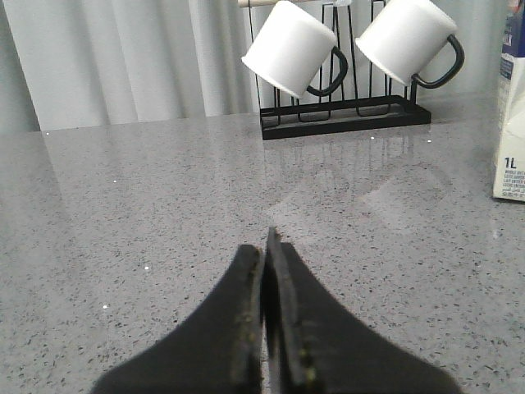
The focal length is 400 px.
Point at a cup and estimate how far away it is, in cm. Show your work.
Location: (292, 44)
Endpoints: (278, 88), (321, 23)
Span in pixels = sqrt((321 - 278)**2 + (88 - 23)**2) = 78 px
True span ~ 8.7 cm
Distance = focal length * true span / span in pixels = 400 * 8.7 / 78 = 44.6 cm
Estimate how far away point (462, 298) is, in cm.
23.0
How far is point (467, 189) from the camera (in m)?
0.356
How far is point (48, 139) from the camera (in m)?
0.675
